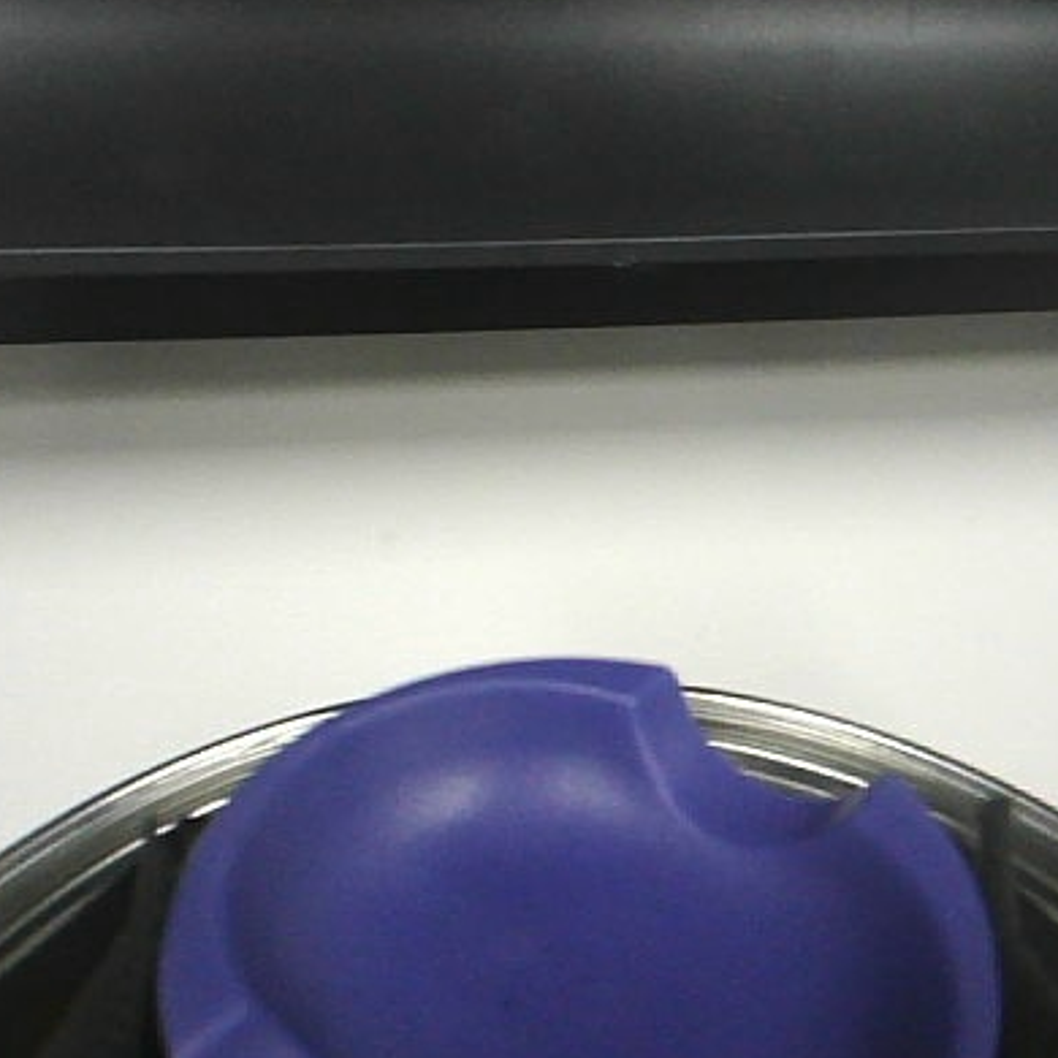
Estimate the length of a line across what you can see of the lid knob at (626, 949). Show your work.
Real size ≈ 5.7 cm
Edges: (161, 949), (994, 949)
Size in the image = 994 − 161 = 833 px
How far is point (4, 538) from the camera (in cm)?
39.4
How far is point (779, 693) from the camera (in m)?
0.456
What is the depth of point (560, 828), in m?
0.113
